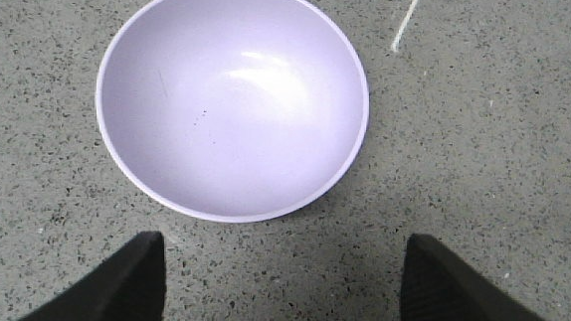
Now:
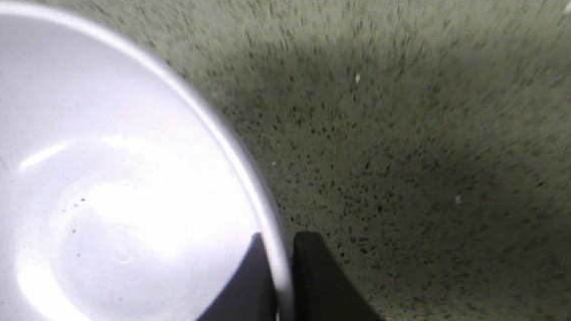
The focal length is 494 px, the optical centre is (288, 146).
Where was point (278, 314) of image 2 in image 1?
on the gripper
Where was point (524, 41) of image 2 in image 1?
out of view
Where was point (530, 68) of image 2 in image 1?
out of view
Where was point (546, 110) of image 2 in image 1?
[386, 14]
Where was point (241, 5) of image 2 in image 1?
out of view
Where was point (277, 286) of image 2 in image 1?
on the gripper
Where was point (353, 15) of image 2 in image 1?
out of view
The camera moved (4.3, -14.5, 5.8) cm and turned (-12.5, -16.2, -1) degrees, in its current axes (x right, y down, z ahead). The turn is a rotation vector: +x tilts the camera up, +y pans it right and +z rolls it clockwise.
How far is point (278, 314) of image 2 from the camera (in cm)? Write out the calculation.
Same point in image 1: it moves with the camera, so can't triangulate
Depth by eye: about 9.5 cm
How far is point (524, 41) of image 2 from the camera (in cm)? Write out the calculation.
Same point in image 1: out of view, so can't triangulate
Depth by eye: about 23.6 cm
